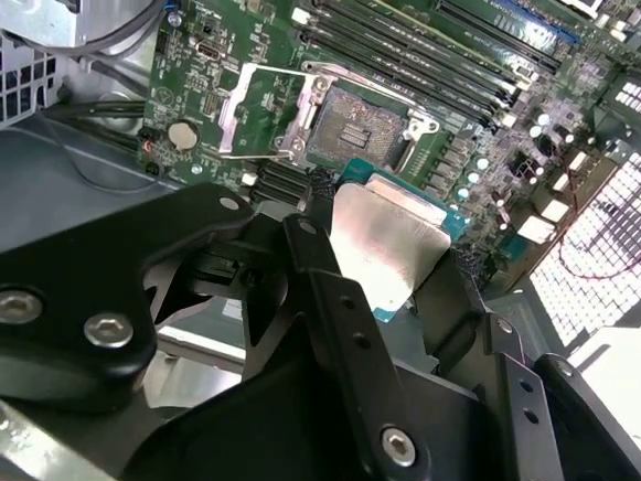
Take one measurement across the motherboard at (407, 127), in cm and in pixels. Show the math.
True size ≈ 31.8 cm
Edges: (145, 127), (591, 127)
Size in pixels = 591 − 145 = 446 px
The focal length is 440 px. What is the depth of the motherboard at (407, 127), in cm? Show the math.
Distance = focal length × true size / size in pixels = 440 × 31.8 / 446 = 31.4 cm
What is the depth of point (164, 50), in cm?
28.3
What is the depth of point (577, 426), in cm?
9.9
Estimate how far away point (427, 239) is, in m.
0.148
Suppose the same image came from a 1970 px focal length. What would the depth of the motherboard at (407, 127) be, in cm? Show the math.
Distance = focal length × true size / size in pixels = 1970 × 31.8 / 446 = 140.5 cm
